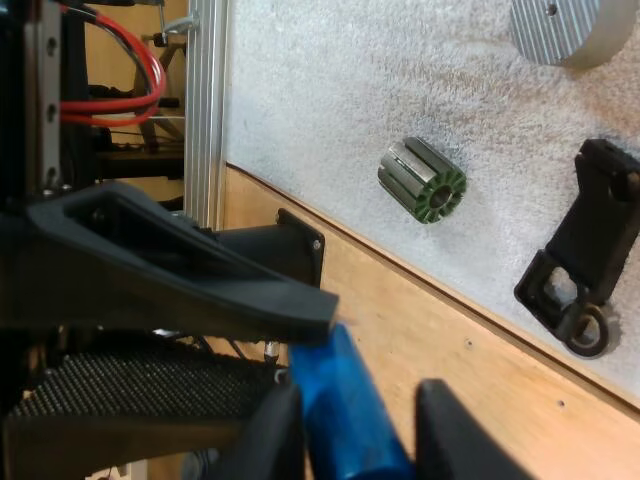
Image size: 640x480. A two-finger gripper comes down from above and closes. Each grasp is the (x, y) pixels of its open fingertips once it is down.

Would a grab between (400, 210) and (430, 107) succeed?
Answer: Yes

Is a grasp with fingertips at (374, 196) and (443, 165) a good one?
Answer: No

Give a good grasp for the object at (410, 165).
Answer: [[398, 133], [457, 243]]

